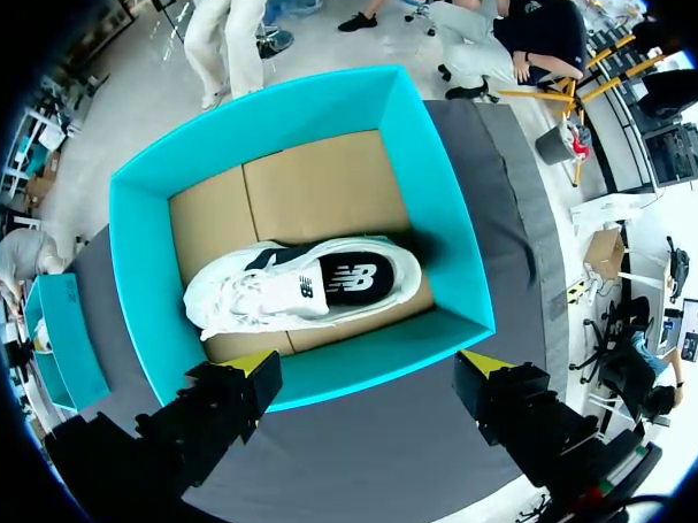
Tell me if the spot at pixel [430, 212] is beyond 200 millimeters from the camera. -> Yes.
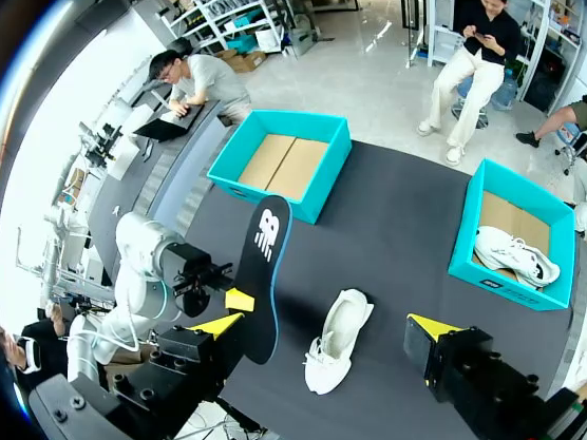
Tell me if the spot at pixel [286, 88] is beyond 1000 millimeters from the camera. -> Yes.
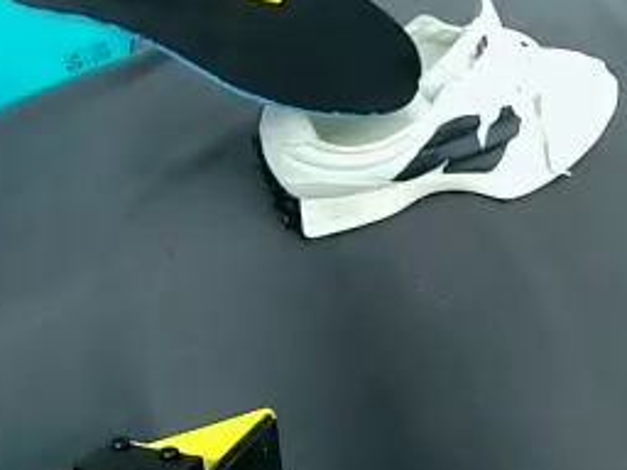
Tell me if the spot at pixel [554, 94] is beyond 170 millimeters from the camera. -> Yes.
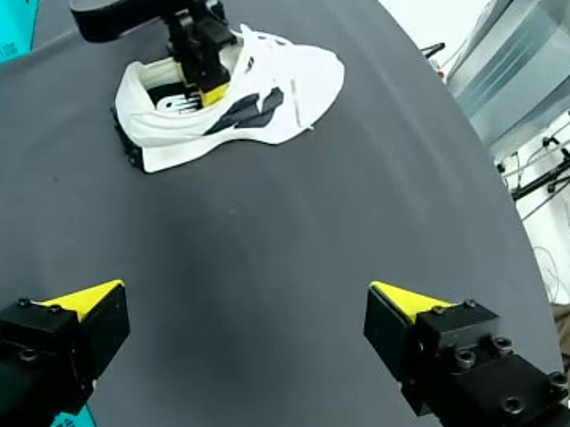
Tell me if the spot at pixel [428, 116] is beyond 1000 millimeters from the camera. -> No.
